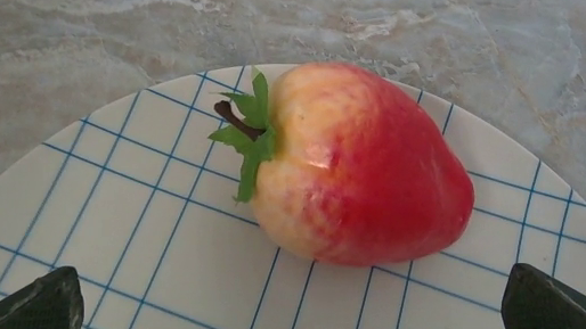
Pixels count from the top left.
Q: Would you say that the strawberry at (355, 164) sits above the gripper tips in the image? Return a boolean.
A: True
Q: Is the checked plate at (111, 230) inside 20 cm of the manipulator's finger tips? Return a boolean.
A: True
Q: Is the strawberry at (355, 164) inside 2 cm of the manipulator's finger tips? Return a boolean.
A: False
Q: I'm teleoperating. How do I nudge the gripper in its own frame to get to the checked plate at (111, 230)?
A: 6.1 cm to the left, 2.4 cm down, 4.8 cm forward
